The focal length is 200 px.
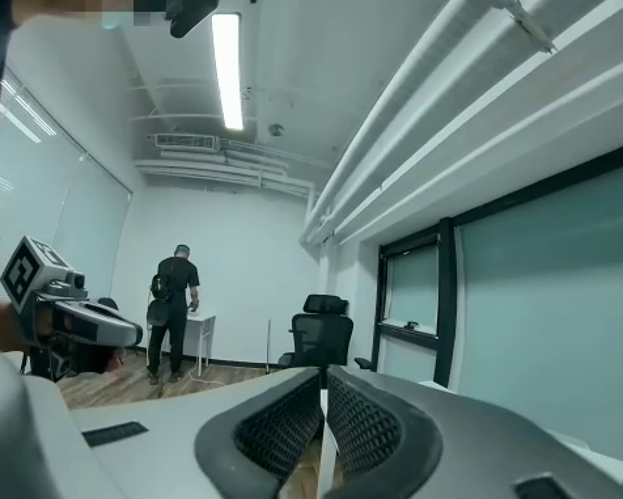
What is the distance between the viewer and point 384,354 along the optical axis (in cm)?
185.7

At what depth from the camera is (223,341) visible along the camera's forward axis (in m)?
2.578

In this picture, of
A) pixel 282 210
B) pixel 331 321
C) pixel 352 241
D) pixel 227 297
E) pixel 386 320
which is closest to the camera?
pixel 331 321

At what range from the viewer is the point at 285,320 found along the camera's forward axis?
2.871m

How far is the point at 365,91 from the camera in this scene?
183.3 cm

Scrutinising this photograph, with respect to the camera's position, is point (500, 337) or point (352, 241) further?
point (352, 241)

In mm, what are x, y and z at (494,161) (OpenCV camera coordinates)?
(858, -446, 693)

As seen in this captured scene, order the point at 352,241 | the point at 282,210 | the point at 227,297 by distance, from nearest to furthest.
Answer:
the point at 352,241
the point at 227,297
the point at 282,210

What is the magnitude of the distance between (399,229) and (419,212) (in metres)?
0.399

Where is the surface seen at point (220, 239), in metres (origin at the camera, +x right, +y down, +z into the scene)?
(-1.388, -0.173, 2.917)

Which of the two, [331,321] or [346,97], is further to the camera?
[346,97]

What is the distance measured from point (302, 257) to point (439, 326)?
2.295m

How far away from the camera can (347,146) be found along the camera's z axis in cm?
256.1

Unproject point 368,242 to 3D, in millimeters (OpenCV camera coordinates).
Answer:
(639, -80, 2169)

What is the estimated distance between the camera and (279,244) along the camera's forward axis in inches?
122.96

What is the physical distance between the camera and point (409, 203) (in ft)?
4.558

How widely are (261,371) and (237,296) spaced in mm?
1130

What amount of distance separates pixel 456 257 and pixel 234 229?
287.6cm

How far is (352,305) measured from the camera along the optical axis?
205.8 centimetres

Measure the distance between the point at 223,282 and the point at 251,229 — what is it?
35.78 inches

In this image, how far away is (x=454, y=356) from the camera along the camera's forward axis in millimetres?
1036

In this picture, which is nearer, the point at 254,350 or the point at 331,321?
the point at 331,321

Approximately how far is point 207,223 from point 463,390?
356.3cm
